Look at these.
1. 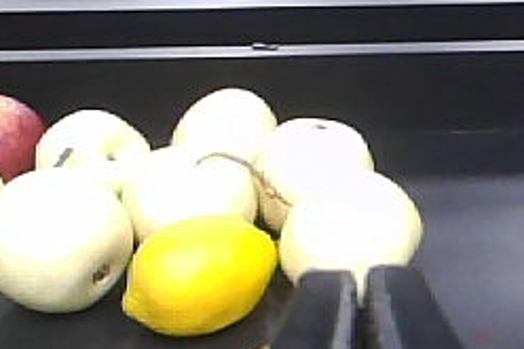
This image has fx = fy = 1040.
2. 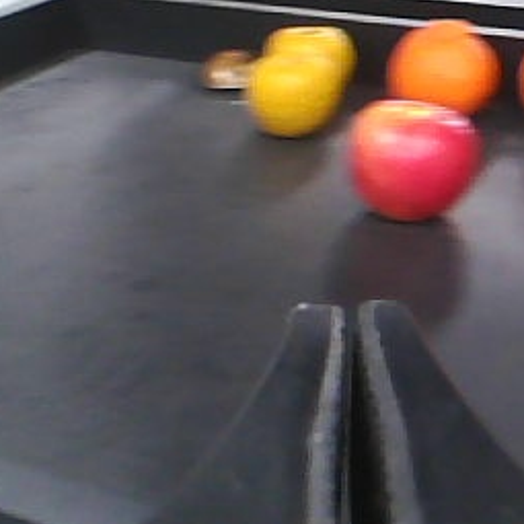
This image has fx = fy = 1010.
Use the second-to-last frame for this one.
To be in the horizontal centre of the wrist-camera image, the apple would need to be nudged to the right.
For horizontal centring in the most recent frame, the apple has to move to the left.
